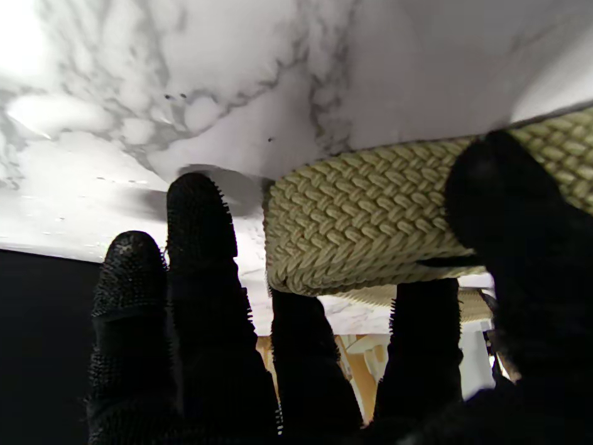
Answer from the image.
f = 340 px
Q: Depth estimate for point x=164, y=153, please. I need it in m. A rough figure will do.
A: 0.10 m
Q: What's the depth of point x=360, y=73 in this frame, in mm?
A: 75 mm
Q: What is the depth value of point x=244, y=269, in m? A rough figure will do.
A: 0.21 m
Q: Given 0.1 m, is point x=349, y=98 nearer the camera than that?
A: Yes
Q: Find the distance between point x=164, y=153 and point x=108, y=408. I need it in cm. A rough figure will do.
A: 7 cm
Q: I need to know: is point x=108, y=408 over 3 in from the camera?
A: Yes
